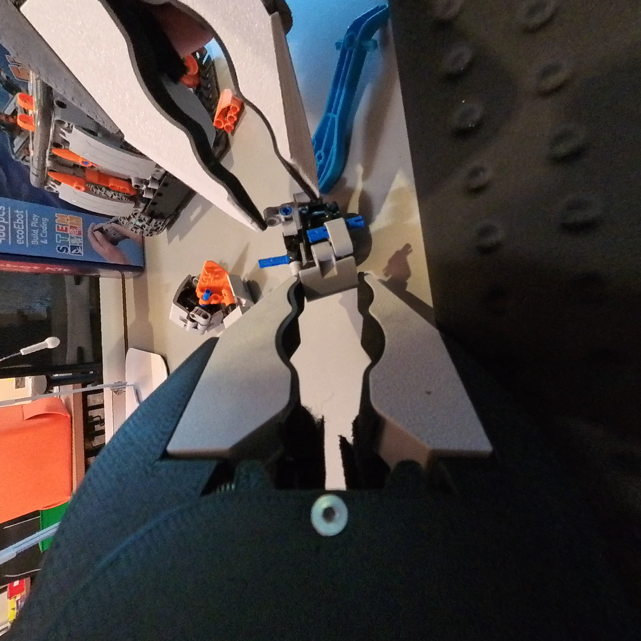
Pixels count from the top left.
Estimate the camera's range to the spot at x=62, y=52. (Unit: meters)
0.102 metres
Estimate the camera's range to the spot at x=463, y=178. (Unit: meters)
0.104 metres
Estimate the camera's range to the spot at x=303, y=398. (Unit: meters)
0.199 metres
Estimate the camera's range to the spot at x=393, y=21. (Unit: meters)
0.123 metres
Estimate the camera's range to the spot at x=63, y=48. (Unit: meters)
0.102 metres
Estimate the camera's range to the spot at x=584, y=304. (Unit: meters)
0.082 metres
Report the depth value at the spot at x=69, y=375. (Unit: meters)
1.361 metres
